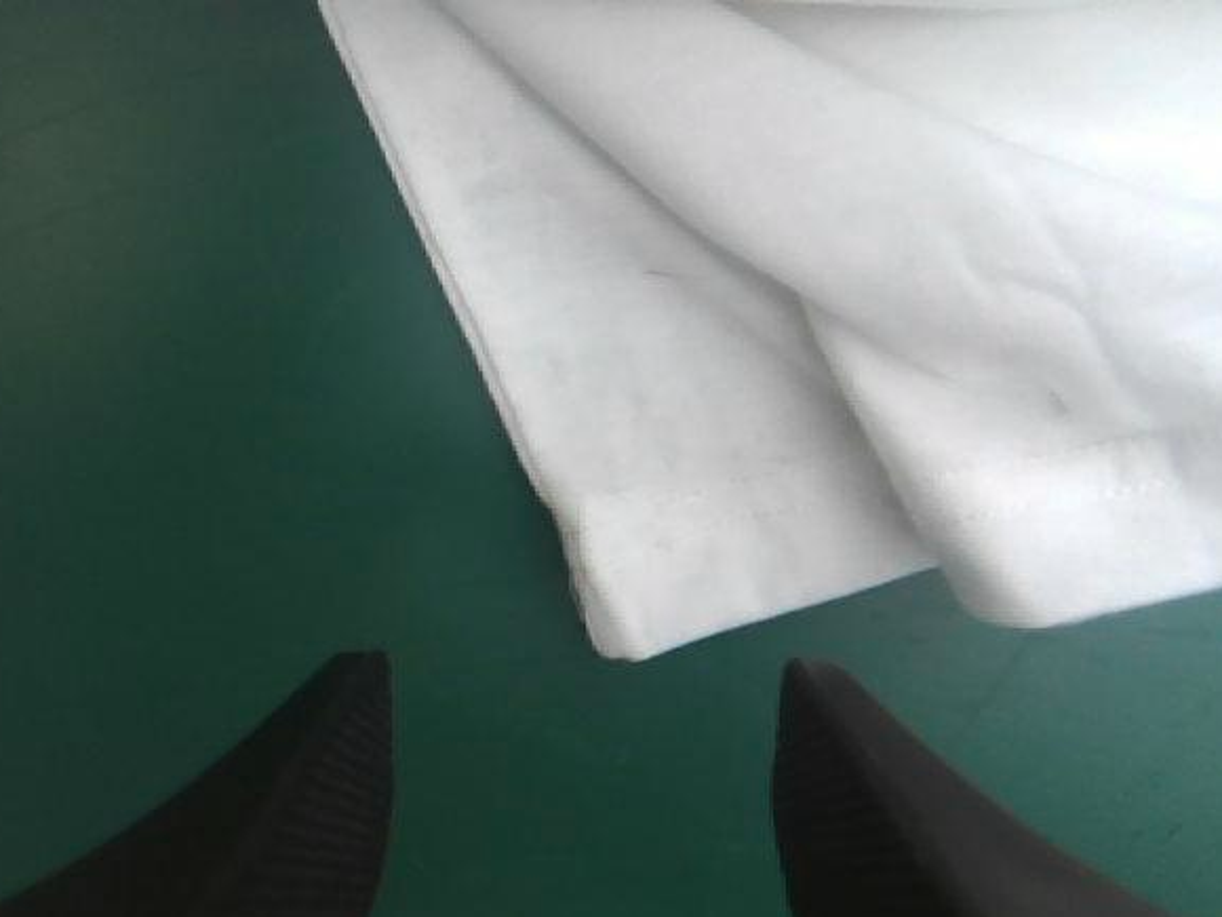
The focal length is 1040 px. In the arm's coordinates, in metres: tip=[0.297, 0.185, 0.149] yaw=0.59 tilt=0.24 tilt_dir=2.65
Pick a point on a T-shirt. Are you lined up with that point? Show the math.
T-shirt: at (618, 601)
Spot straight below the gripper: (617, 600)
Gap right in the image ≈ 0.000 m
Gap up in the image ≈ 0.000 m
Image right, in the arm's axes = (cos(yaw), sin(yaw)) = (cos(0.59), sin(0.59)) = (0.831, 0.556)
Image up, in the arm's axes = (-sin(yaw), cos(yaw)) = (-0.556, 0.831)
Move = gap right × image right + gap up × image up = 0.000 × (0.831, 0.556) + 0.000 × (-0.556, 0.831) = (0.000, 0.000) m
Target = tip + move = (0.297, 0.185) + (0.000, 0.000) = (0.297, 0.185) m
Distance to move = √(0.000² + 0.000²) = 0.000 m
Lined up (within 0.02 m)? 0.000 < 0.02, so yes
